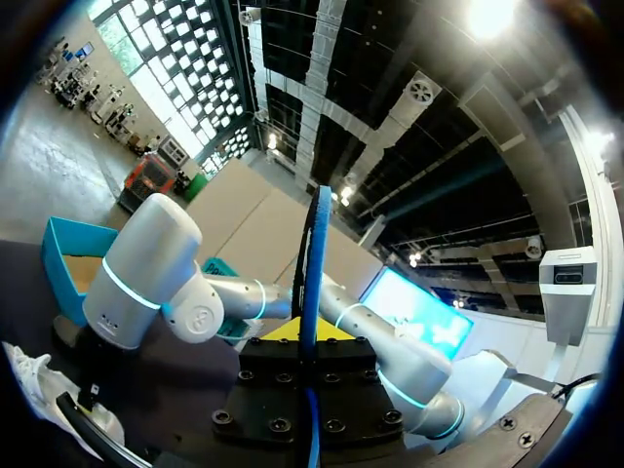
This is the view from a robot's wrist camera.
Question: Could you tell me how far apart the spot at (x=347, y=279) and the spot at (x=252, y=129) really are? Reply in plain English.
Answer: Close to 9.28 meters.

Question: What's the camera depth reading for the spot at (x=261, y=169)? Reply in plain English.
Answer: The camera is 9.64 meters from the spot at (x=261, y=169).

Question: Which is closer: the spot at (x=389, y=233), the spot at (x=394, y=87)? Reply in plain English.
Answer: Going with the spot at (x=394, y=87).

